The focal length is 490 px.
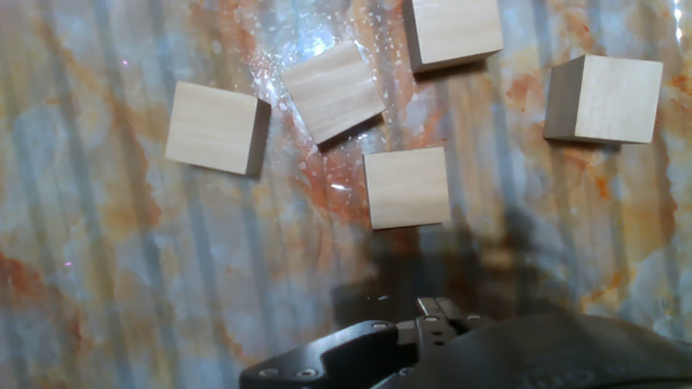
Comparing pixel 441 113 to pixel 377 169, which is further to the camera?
pixel 441 113

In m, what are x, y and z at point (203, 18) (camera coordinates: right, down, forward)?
(-0.125, -0.148, 0.410)

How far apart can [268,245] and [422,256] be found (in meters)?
0.14

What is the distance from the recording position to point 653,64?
36.3 cm

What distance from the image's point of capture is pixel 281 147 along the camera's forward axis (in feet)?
1.39

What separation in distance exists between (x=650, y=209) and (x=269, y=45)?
36.0 centimetres

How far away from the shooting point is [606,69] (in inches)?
14.30

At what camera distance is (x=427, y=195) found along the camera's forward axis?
37.1 cm

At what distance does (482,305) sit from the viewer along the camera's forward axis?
1.439 feet

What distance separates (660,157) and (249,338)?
0.40 m

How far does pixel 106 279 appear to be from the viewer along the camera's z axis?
0.43m

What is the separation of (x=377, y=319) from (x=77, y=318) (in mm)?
266

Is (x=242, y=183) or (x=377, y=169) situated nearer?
(x=377, y=169)

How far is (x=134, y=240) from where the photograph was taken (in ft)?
1.40

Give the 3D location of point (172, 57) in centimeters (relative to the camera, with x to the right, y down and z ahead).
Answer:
(-15.2, -11.7, 41.3)

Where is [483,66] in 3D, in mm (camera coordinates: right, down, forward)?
(111, -111, 418)

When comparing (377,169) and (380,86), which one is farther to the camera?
(380,86)

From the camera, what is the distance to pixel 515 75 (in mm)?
419

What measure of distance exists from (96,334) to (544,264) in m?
0.40

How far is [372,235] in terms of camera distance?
43.1cm

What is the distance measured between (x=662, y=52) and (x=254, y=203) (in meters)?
0.37
